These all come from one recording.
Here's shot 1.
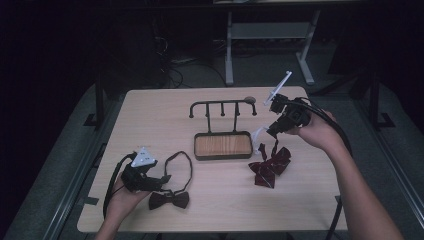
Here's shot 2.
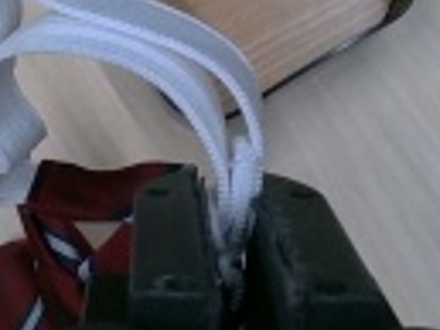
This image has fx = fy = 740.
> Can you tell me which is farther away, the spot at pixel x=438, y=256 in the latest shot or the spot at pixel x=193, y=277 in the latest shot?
The spot at pixel x=438, y=256 in the latest shot.
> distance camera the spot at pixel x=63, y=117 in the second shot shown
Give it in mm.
About 276 millimetres.
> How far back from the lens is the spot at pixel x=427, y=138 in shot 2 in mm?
About 288 millimetres.
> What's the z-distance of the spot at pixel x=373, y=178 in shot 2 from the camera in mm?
About 286 millimetres.
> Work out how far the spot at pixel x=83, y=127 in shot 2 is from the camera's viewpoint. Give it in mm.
About 277 millimetres.
